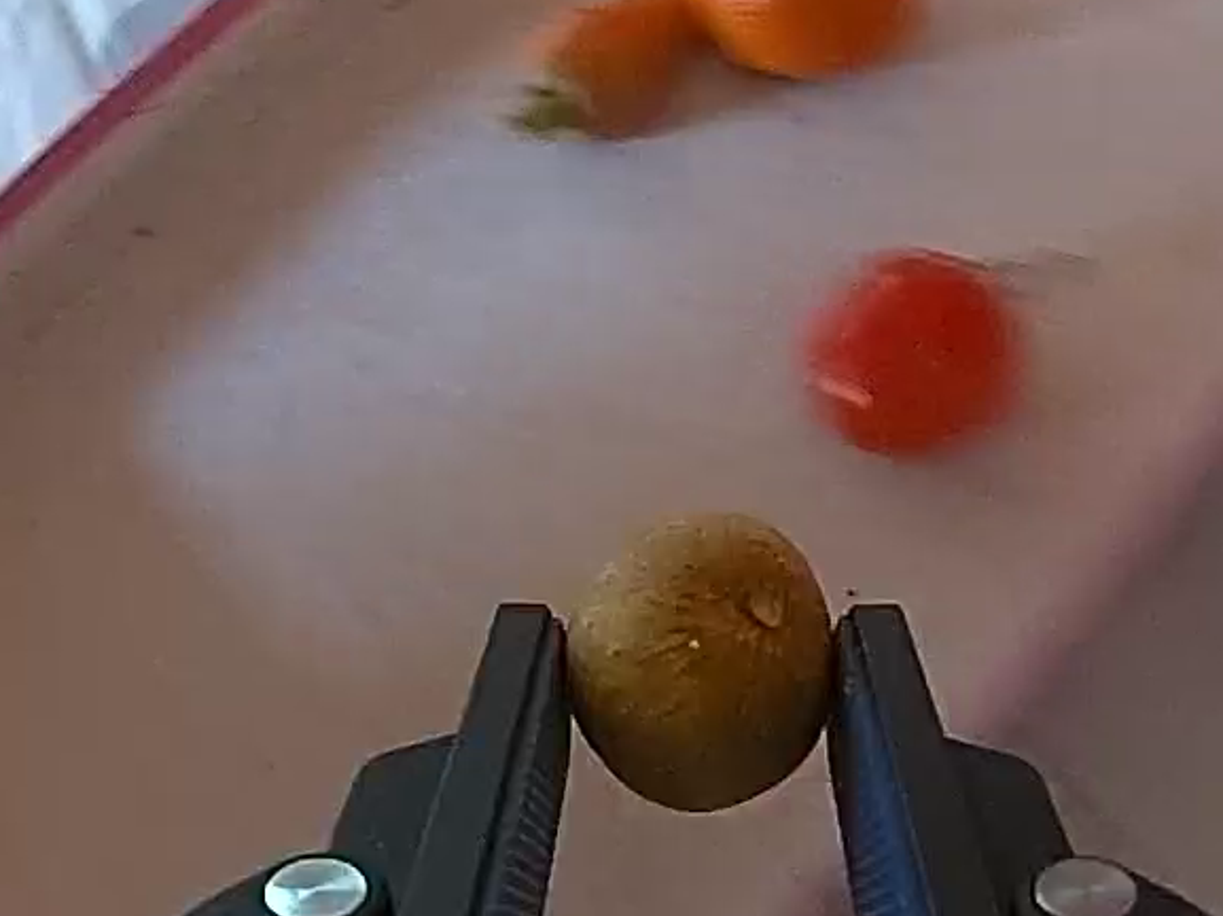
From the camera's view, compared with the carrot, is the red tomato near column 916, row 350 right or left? right
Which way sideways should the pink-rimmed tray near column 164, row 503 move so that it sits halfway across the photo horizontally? right
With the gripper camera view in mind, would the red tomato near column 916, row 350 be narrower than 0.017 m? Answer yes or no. no
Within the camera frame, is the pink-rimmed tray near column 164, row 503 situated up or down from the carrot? down
